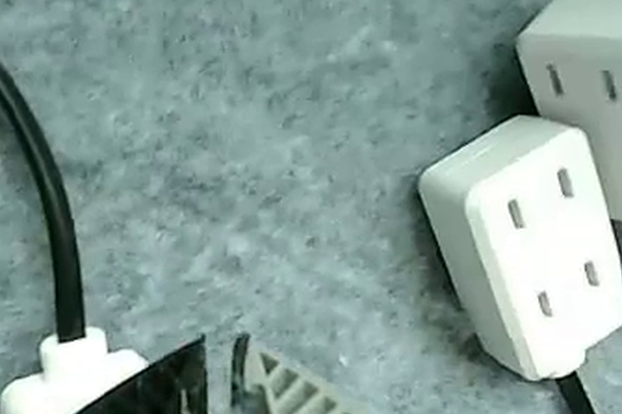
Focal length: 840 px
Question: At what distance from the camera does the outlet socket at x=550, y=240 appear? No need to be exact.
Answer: ~0.17 metres

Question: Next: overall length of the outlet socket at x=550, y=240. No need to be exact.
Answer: ~0.05 metres

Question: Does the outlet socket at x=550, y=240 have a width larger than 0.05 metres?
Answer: no

